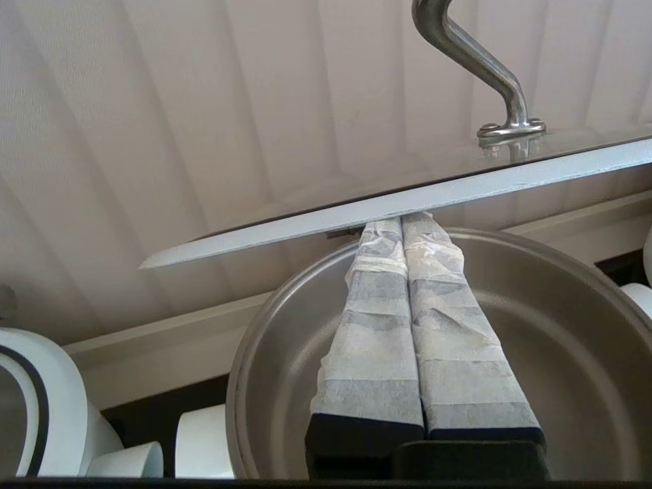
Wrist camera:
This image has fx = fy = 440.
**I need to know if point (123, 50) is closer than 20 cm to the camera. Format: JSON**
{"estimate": false}

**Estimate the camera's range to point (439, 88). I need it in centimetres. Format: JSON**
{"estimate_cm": 42.4}

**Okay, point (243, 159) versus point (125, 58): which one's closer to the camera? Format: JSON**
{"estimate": "point (125, 58)"}

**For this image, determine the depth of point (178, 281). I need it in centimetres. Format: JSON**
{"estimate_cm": 49.3}

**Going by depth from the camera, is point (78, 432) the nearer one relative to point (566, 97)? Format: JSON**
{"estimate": true}

